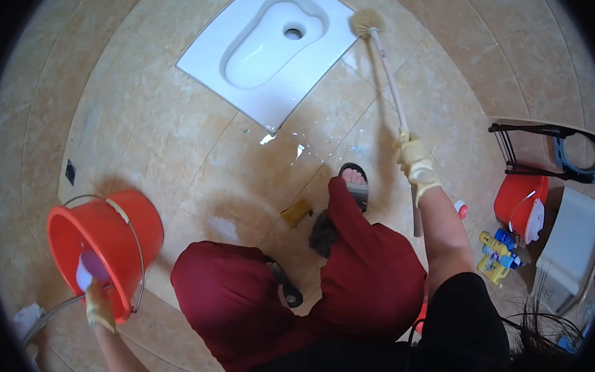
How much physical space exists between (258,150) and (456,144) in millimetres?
776

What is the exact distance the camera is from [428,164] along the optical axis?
411 millimetres

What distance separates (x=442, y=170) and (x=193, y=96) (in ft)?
3.055

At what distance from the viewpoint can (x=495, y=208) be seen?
2.582ft

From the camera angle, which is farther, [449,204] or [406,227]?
[406,227]

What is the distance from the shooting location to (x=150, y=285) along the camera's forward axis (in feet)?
2.238

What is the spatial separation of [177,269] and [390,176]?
676mm

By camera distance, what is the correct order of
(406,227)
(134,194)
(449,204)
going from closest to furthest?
(449,204) → (134,194) → (406,227)

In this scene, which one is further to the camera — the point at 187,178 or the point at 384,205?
the point at 384,205

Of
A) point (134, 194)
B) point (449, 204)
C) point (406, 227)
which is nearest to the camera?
point (449, 204)

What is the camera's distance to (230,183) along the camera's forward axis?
622 millimetres

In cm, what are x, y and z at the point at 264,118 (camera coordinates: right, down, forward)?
(-9.8, -19.8, 58.3)

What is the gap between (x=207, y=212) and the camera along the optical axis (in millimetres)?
642

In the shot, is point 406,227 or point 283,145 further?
point 406,227

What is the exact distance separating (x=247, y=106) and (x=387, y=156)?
47.8 centimetres

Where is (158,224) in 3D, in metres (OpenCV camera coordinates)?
(-0.497, 0.136, 0.616)

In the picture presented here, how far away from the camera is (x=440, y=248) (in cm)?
30.3

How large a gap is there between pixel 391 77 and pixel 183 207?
75.8 centimetres

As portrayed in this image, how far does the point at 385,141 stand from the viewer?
25.31 inches

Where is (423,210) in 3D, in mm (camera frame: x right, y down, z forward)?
(257, 49, 370)

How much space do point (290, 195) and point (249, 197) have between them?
12.7cm

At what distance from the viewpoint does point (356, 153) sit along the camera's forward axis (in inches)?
24.90

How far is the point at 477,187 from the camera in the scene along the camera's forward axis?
71.5cm
